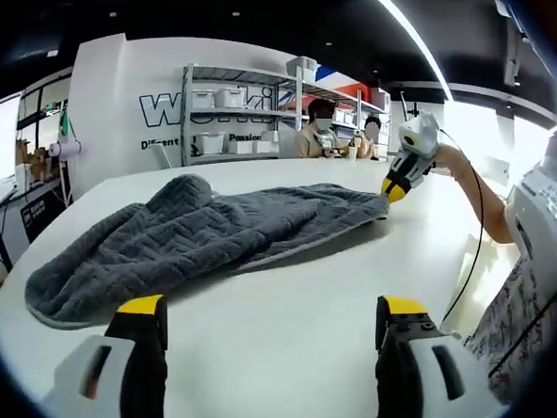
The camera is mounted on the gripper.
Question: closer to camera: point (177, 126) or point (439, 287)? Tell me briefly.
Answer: Point (439, 287) is closer.

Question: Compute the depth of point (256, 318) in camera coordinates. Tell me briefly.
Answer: Looks like 15 centimetres.

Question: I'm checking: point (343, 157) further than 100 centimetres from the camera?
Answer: yes

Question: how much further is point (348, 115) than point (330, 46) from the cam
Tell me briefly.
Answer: My estimate is 82 centimetres.

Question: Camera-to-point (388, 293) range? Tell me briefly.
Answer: Roughly 17 centimetres.

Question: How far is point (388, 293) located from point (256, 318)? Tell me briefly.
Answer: Roughly 14 centimetres in a straight line.

